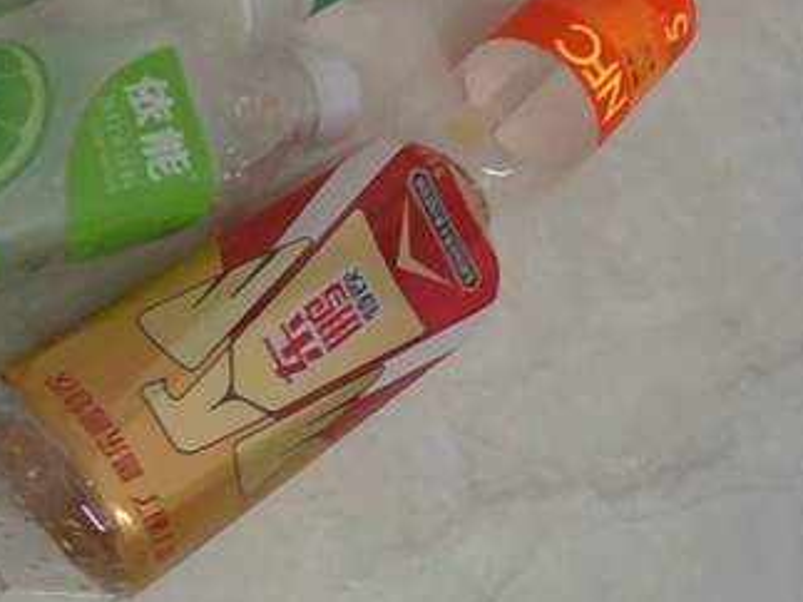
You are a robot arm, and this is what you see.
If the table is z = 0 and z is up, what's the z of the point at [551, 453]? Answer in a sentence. Its height is 0.000 m.
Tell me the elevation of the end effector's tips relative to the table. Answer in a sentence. I'd estimate 0.195 m.
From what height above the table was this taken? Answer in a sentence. It's 0.277 m up.
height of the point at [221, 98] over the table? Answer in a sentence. It's 0.055 m up.
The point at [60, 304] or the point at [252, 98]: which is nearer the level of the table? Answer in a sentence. The point at [60, 304] is lower.
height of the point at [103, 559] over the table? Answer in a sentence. Its height is 0.056 m.
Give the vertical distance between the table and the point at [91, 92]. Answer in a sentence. It's 0.056 m up.
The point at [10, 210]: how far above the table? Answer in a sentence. It's 0.055 m up.
